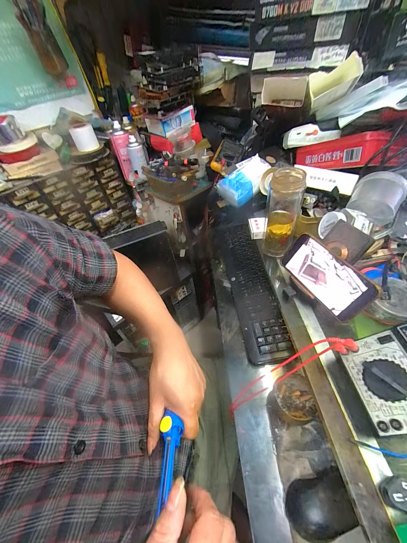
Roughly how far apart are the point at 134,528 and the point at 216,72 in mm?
1028

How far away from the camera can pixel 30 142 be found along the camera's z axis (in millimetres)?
681

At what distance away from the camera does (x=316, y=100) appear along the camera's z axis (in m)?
0.501

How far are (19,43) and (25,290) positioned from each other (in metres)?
0.874

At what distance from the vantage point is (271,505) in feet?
1.090

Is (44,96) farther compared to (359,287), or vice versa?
(44,96)

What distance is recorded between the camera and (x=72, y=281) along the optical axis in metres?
0.302

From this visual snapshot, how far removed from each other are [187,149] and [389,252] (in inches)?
24.62

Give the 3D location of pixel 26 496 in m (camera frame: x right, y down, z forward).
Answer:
(-0.161, 0.205, 0.200)

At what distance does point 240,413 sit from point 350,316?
0.266m

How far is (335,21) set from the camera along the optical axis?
0.519 m

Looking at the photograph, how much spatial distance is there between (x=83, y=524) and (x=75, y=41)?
129.4 centimetres

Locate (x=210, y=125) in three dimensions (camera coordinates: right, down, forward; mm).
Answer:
(27, -551, 820)

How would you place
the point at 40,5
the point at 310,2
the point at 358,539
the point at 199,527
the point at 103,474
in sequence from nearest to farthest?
the point at 199,527
the point at 103,474
the point at 358,539
the point at 310,2
the point at 40,5

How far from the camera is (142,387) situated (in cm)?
36.8

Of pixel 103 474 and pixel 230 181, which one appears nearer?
pixel 103 474

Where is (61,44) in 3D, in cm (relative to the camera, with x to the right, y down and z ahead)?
(-44.3, -70.9, 68.0)

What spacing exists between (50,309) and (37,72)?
2.877 ft

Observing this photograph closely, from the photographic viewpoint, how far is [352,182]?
17.95 inches

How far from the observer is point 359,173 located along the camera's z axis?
450 millimetres

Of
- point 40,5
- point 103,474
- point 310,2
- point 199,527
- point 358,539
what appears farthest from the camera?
point 40,5

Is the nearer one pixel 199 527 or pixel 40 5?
pixel 199 527

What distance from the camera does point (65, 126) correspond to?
2.357 ft
